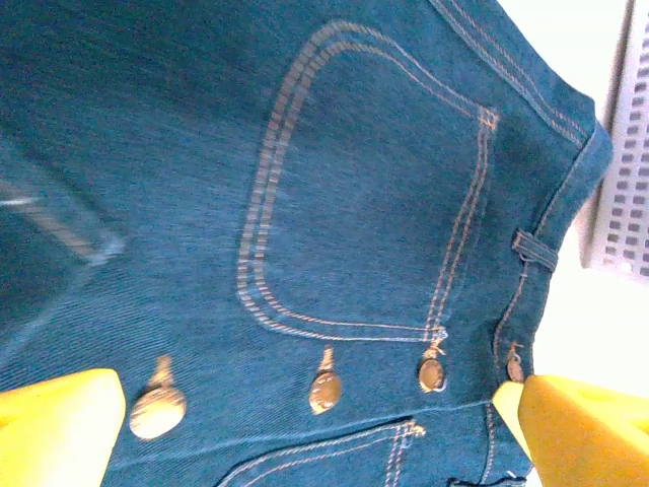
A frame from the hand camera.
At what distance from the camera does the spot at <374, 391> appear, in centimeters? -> 20.3 centimeters.
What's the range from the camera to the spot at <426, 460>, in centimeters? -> 23.9 centimeters.
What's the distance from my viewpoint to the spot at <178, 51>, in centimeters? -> 12.7 centimeters.
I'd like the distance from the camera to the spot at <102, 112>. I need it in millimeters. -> 118 millimeters.
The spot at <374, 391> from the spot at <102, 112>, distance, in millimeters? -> 170 millimeters.
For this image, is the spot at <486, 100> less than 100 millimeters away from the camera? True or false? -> False.
